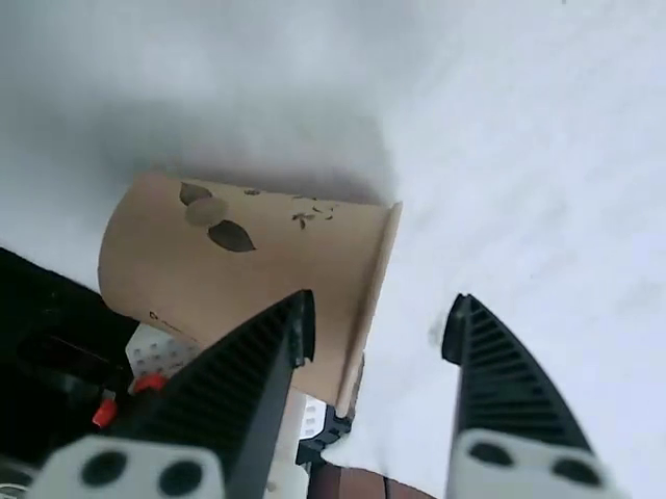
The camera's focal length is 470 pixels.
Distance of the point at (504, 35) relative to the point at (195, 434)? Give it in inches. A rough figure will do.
approximately 5 inches
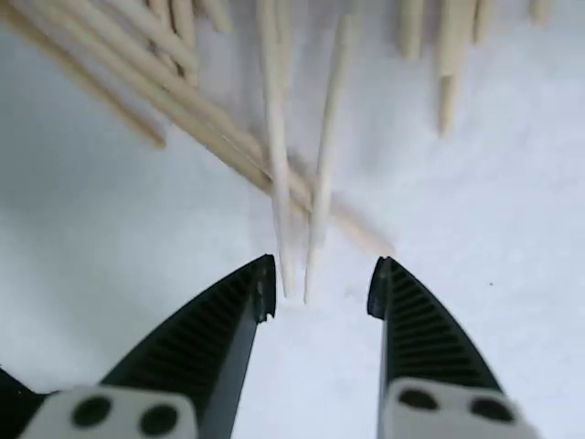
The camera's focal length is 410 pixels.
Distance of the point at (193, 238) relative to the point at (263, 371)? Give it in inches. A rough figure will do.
approximately 3 inches
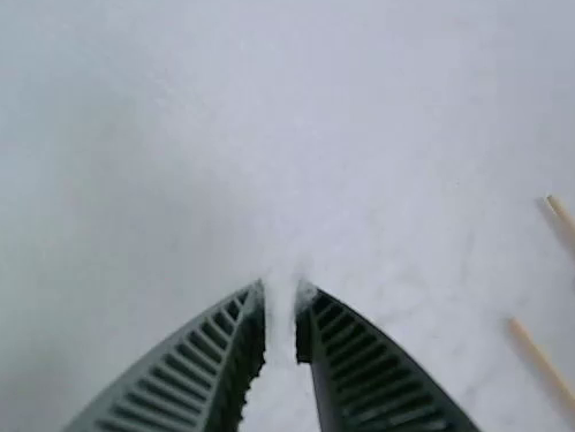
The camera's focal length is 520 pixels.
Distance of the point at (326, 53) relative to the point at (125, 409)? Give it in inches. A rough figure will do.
approximately 9 inches
